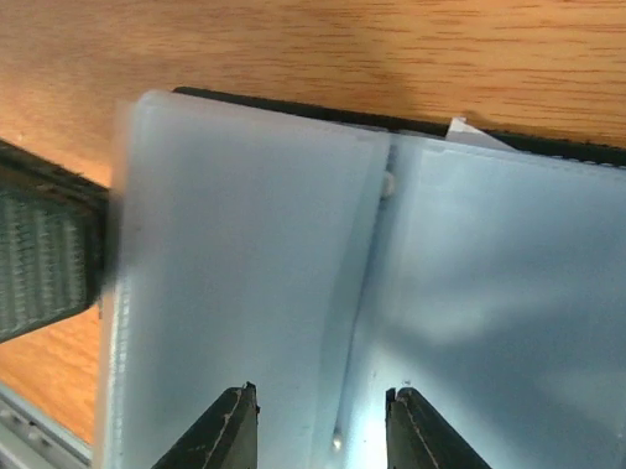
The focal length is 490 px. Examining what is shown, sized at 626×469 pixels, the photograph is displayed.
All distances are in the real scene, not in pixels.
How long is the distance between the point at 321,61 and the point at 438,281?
0.07 metres

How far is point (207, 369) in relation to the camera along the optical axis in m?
0.09

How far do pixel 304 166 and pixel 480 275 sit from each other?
0.04m

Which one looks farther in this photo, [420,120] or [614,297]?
[420,120]

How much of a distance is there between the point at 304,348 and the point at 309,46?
0.08 metres

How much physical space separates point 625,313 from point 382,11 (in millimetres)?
84

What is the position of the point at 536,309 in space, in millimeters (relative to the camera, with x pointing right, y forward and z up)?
(43, 93, -15)

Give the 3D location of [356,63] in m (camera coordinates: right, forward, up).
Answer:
(0.011, 0.123, 0.043)

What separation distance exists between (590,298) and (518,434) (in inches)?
1.27

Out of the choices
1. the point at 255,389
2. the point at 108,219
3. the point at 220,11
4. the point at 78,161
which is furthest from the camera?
the point at 78,161

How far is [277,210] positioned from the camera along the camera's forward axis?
93 mm

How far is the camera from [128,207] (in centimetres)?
7.4

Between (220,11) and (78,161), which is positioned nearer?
(220,11)

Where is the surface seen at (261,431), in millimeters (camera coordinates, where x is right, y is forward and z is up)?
(-12, 110, -45)

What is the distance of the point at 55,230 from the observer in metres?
0.07

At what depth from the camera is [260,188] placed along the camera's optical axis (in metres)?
0.09

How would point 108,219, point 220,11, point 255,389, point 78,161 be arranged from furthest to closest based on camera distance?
1. point 78,161
2. point 220,11
3. point 255,389
4. point 108,219

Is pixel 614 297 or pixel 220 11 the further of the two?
pixel 220 11

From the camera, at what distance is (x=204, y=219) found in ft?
0.27

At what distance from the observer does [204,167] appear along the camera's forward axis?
0.08m

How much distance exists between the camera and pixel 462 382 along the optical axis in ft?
0.34

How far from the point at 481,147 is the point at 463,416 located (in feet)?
0.19

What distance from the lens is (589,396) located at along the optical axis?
0.09 m
